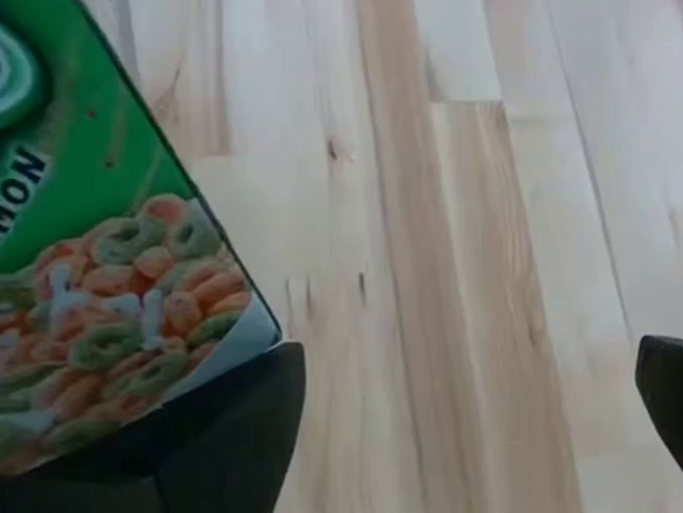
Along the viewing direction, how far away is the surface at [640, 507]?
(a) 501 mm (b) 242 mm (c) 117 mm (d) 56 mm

(b)

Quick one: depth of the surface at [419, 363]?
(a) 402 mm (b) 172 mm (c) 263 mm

(c)

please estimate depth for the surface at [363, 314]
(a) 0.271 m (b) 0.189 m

(a)

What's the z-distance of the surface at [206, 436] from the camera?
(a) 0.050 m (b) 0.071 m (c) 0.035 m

(b)

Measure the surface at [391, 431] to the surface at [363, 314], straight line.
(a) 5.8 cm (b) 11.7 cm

(a)

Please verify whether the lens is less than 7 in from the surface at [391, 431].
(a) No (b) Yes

(a)

